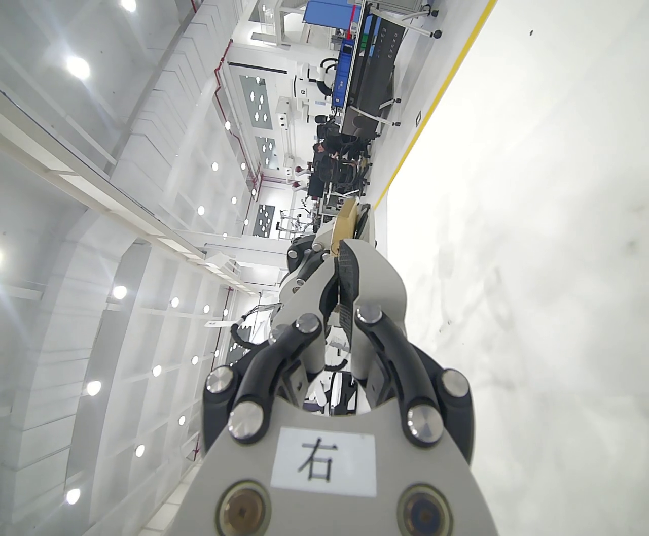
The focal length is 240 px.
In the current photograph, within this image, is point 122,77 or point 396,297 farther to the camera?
point 122,77

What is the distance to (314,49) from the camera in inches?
195.35

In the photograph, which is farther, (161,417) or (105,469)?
(161,417)

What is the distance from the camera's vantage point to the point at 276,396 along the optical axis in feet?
0.21

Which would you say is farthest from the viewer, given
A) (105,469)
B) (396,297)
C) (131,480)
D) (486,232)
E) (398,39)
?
(131,480)

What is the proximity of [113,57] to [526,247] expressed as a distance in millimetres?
5070

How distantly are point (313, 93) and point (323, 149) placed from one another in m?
1.08

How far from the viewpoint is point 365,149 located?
4779 mm

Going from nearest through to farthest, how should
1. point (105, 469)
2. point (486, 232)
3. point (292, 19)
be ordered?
1. point (486, 232)
2. point (105, 469)
3. point (292, 19)

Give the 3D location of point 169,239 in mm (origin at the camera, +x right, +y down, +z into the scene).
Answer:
(-2614, -265, 3879)

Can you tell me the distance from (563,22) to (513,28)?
0.241 feet

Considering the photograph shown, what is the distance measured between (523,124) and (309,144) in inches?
251.54

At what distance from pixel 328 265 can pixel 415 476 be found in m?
0.09

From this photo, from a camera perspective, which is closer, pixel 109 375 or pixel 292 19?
pixel 109 375

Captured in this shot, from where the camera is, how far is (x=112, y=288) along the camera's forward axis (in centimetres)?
341.8

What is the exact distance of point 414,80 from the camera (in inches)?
103.50

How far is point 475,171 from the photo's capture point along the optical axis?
26.7 cm

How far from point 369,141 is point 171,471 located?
7748 mm

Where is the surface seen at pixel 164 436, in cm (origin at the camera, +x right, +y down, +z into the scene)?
(-328.2, 361.2, 448.7)

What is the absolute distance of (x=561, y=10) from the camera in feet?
0.54

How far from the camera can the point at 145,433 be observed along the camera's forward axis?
3990 mm

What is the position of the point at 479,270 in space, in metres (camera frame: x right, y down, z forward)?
(0.154, 0.015, 0.245)

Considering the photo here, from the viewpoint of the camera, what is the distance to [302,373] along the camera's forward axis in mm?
84
